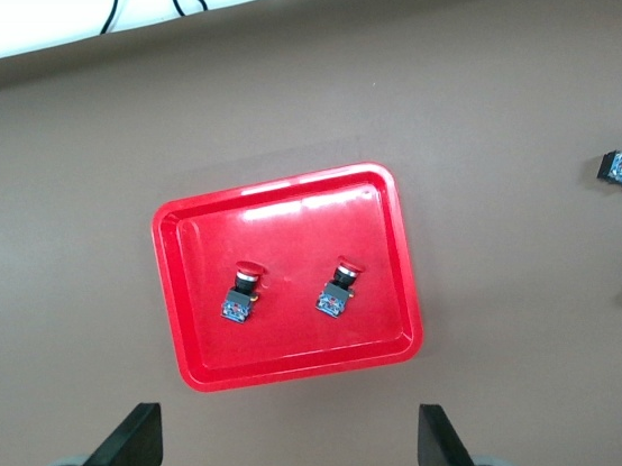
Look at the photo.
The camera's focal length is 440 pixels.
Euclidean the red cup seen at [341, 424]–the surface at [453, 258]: can't see any red cup
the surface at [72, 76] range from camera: 0.628 m
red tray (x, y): [293, 218]
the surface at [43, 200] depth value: 0.634 m
